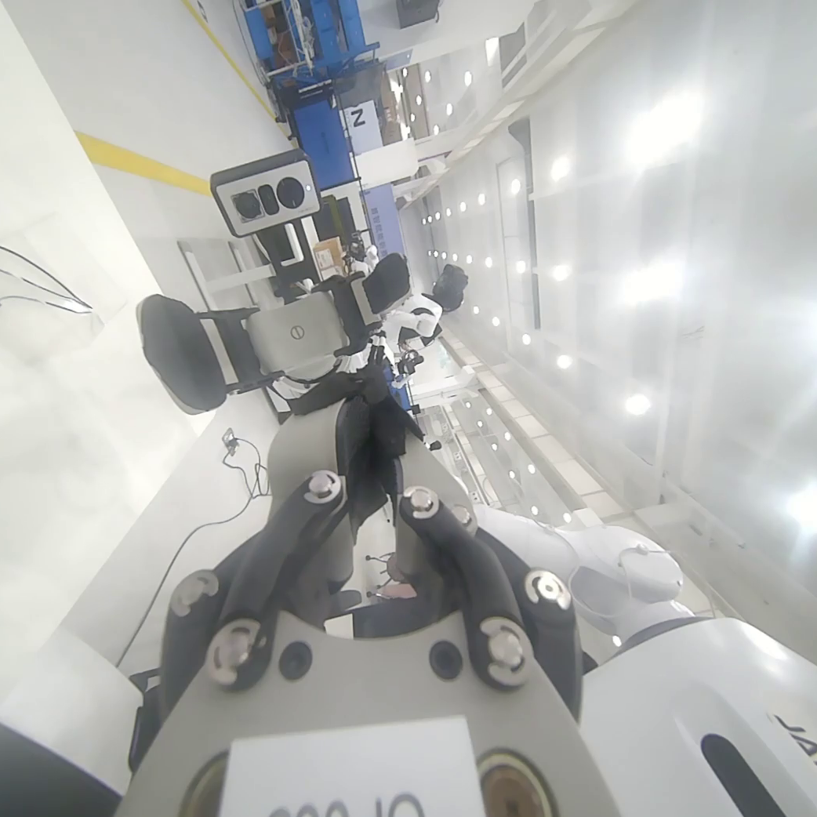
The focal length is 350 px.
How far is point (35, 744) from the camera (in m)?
0.476
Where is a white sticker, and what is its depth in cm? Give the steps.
Location: (404, 775)
Opposite edges: (227, 772), (476, 772)
Size in pixels = 476 − 227 = 249 px
Real size ≈ 3.4 cm
Depth = focal length × real size / size in pixels = 350 × 3.4 / 249 = 4.8 cm
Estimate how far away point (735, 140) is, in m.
3.371
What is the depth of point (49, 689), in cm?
52.7
